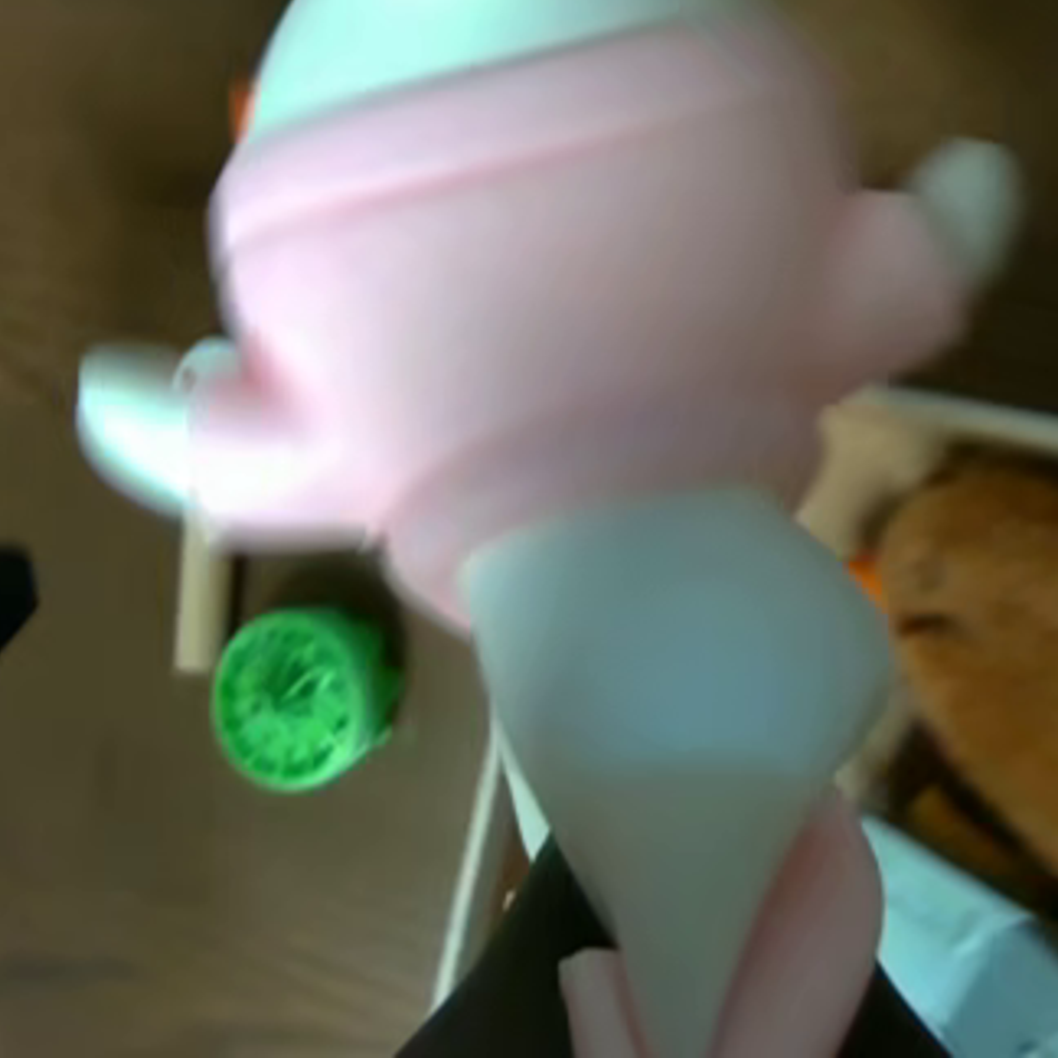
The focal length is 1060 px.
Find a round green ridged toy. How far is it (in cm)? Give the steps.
Location: (305, 677)
Edges: (213, 702), (396, 702)
Size in the image = 396 - 213 = 183 px
Physical size ~ 5.3 cm
Depth = focal length * physical size / size in the image = 1060 * 5.3 / 183 = 30.7 cm
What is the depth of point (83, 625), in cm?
35.5
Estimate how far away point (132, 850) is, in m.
0.348
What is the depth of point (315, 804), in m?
0.329
